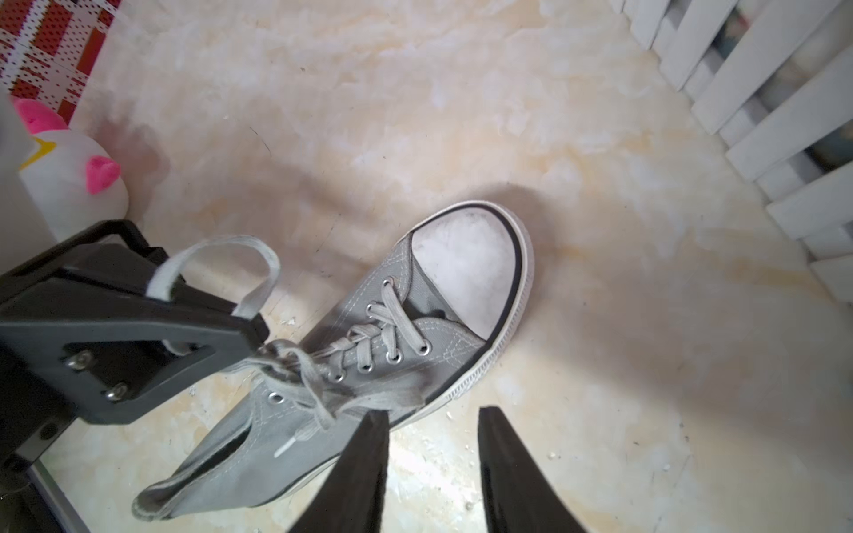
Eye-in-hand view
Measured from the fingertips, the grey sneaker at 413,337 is 6.7 centimeters away.
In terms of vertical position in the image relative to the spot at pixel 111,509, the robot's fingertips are further up.
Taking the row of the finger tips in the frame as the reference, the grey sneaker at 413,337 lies above it.
